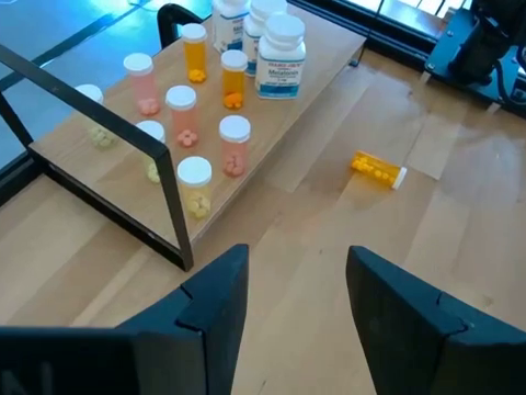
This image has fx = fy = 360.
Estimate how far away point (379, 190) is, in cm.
43.2
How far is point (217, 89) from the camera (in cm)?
42.7
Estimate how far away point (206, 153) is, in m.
0.374
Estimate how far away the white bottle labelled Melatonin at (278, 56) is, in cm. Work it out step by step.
Real size ≈ 5.1 cm
Edges: (259, 54), (305, 59)
Apparent size = √((305 − 259)² + (59 − 54)²) = 46 px
Distance from the camera = focal length × real size / apparent size = 360 × 5.1 / 46 = 39.9 cm
